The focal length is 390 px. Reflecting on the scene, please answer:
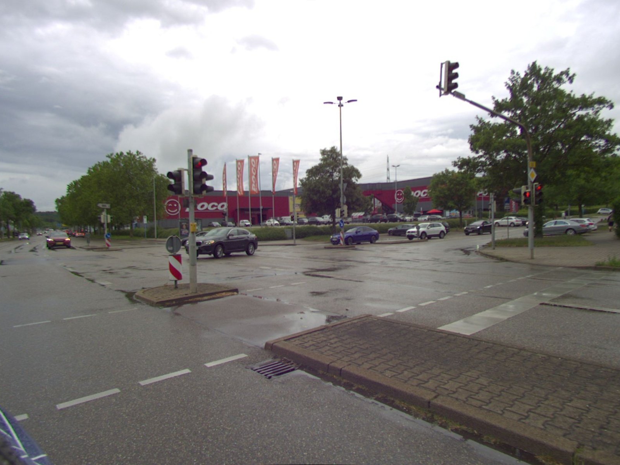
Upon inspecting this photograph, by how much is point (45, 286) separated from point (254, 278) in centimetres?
591

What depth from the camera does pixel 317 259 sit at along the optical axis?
18273mm

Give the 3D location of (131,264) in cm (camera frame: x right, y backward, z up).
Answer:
(-817, -1773, -142)

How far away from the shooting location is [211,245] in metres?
20.2

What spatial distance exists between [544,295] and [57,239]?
40945 millimetres

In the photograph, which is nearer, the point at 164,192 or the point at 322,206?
the point at 322,206

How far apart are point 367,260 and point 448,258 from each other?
3.49 meters

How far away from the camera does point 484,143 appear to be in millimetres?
22576

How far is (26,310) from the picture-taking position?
7478mm

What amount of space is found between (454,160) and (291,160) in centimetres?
2392

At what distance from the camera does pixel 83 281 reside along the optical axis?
11.7 meters

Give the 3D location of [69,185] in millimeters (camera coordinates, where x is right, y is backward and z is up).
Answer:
(-46846, -75823, 8904)

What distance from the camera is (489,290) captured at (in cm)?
836

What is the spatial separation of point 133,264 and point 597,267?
59.3 feet

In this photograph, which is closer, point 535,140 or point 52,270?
point 52,270

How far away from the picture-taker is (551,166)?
23.3 metres

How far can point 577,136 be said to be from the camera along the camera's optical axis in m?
21.5

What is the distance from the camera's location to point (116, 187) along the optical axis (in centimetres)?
6090

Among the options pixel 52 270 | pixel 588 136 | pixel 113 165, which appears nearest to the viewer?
pixel 52 270

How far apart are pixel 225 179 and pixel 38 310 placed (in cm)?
4111

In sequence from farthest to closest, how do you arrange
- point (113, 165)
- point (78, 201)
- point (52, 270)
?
point (78, 201), point (113, 165), point (52, 270)

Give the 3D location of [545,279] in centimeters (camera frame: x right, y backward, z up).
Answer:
(606, -991, -119)
